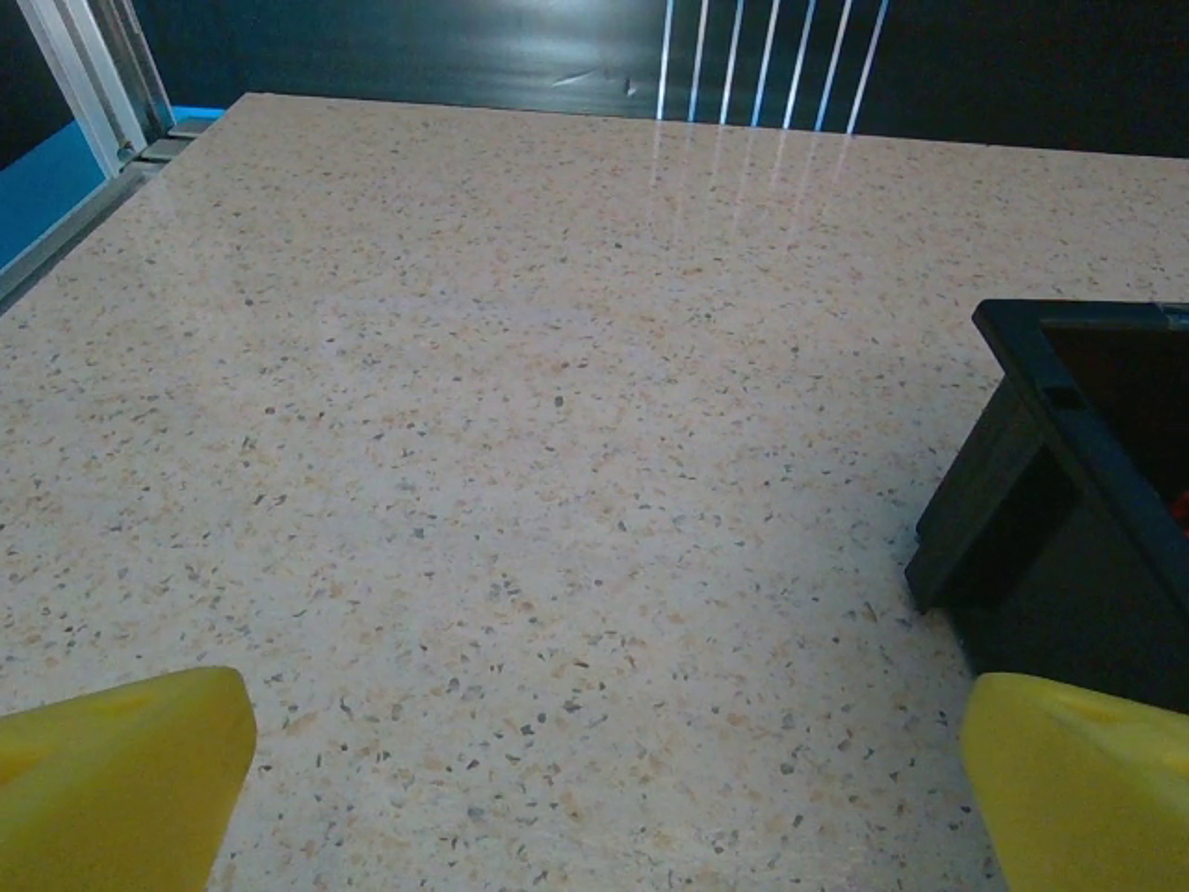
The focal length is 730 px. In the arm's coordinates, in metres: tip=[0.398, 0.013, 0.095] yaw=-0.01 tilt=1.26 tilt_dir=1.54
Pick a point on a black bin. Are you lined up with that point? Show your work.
Black bin: at (1069, 521)
Spot straight below the gripper: (583, 887)
Gap right in the picture ≈ 0.096 m
Gap up in the picture ≈ 0.053 m
Picture right, in the arm's axes = (cos(yaw), sin(yaw)) = (cos(-0.01), sin(-0.01)) = (1.000, -0.010)
Picture up, in the arm's axes = (-sin(yaw), cos(yaw)) = (0.010, 1.000)
Move = gap right · picture right + gap up · picture up = 0.096 · (1.000, -0.010) + 0.053 · (0.010, 1.000) = (0.097, 0.052) m
Goal = tip + move = (0.398, 0.013) + (0.097, 0.052) = (0.495, 0.065) m
Length of the move = √(0.097² + 0.052²) = 0.110 m
Lined up (within 0.02 m)? 0.110 ≥ 0.02, so no
